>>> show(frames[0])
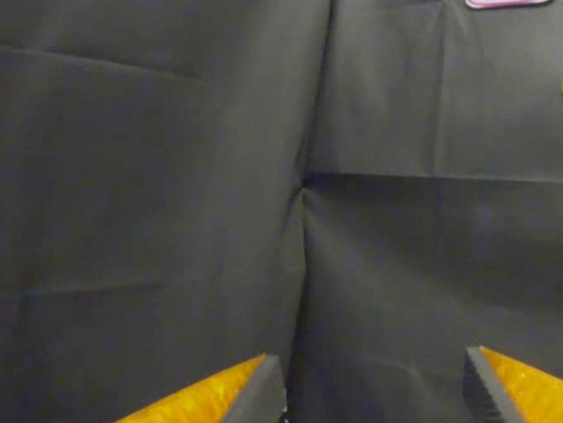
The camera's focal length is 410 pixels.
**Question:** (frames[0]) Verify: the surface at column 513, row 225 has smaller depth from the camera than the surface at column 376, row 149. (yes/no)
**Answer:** yes

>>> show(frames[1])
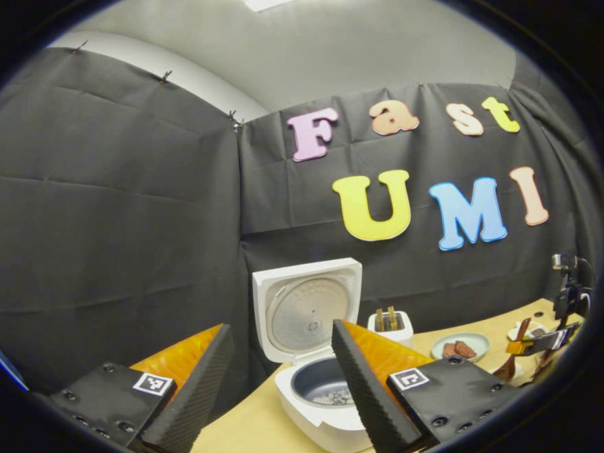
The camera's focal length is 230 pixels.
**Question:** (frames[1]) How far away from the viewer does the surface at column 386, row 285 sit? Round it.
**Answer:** About 0.87 m.

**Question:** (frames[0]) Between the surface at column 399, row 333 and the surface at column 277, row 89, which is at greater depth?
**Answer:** The farther one is the surface at column 277, row 89.

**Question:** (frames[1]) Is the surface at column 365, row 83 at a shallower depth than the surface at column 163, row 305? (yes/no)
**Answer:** no

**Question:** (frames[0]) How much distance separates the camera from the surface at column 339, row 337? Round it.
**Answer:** It's roughly 0.81 m from the lens.

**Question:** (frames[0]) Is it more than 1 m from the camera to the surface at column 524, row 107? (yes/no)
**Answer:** no

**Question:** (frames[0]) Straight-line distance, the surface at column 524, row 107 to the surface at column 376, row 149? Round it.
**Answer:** Best guess: 0.31 m.

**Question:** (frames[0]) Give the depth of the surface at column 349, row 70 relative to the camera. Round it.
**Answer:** It's roughly 0.85 m from the lens.

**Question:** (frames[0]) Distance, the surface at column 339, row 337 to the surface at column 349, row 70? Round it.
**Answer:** They're about 0.67 m apart.

